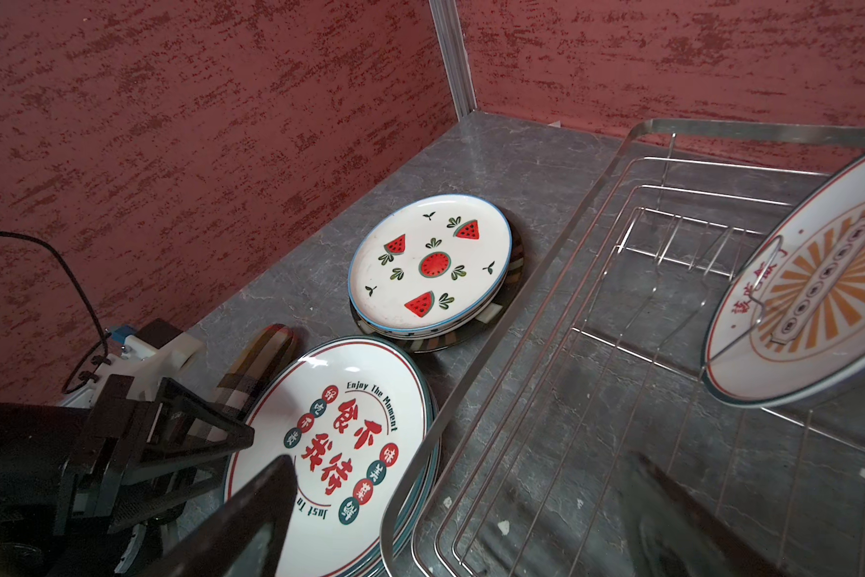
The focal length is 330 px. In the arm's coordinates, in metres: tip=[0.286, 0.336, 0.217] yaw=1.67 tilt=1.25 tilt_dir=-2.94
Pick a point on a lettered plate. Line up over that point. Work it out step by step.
Lettered plate: at (842, 291)
Going straight down, the gripper lands at: (531, 564)
Offset right in the image: about 0.206 m
Offset up in the image: about 0.097 m
Image right, in the arm's axes = (cos(yaw), sin(yaw)) = (cos(1.67), sin(1.67)) = (-0.099, 0.995)
Image up, in the arm's axes = (-sin(yaw), cos(yaw)) = (-0.995, -0.099)
Move = offset right * image right + offset up * image up = 0.206 * (-0.099, 0.995) + 0.097 * (-0.995, -0.099) = (-0.117, 0.195) m
Target = tip + move = (0.286, 0.336) + (-0.117, 0.195) = (0.169, 0.531) m
Length of the move = sqrt((-0.117)^2 + 0.195^2) = 0.227 m
Already lined up (within 0.02 m)? 0.227 >= 0.02, so no
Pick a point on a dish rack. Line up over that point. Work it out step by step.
Dish rack: at (809, 473)
Going straight down, the gripper lands at: (531, 564)
Offset right in the image: about 0.195 m
Offset up in the image: about 0.038 m
Image right, in the arm's axes = (cos(yaw), sin(yaw)) = (cos(1.67), sin(1.67)) = (-0.099, 0.995)
Image up, in the arm's axes = (-sin(yaw), cos(yaw)) = (-0.995, -0.099)
Move = offset right * image right + offset up * image up = 0.195 * (-0.099, 0.995) + 0.038 * (-0.995, -0.099) = (-0.057, 0.190) m
Target = tip + move = (0.286, 0.336) + (-0.057, 0.190) = (0.229, 0.526) m
Length of the move = sqrt((-0.057)^2 + 0.190^2) = 0.198 m
Already lined up (within 0.02 m)? 0.198 >= 0.02, so no
